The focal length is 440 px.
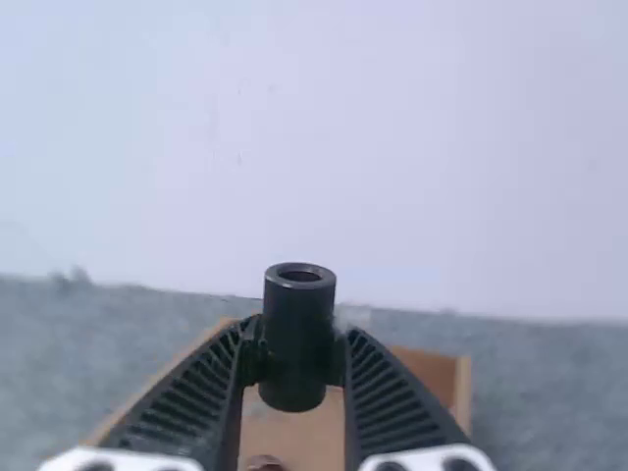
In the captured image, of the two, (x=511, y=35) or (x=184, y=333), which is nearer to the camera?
(x=511, y=35)

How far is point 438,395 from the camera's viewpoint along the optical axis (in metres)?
0.247

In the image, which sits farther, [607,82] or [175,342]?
[175,342]

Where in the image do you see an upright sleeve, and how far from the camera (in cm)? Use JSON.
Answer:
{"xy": [300, 300], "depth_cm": 10.3}

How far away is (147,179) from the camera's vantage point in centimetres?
38.6

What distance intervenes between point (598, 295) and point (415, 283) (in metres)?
0.134

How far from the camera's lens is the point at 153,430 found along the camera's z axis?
78mm

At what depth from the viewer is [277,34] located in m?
0.323

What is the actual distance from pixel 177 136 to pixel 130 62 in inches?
2.61

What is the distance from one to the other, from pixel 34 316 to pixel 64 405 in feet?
0.488

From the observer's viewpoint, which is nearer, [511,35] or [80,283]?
[511,35]

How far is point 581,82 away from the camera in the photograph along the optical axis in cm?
29.0

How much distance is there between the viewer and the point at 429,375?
0.245 m

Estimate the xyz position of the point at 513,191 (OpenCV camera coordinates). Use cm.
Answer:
(13.8, -3.2, 32.2)

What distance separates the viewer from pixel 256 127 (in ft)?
1.146

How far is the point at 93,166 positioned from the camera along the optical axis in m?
0.394

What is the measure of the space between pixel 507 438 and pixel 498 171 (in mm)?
178

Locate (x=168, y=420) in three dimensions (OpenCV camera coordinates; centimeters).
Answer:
(-2.8, 3.3, 8.0)
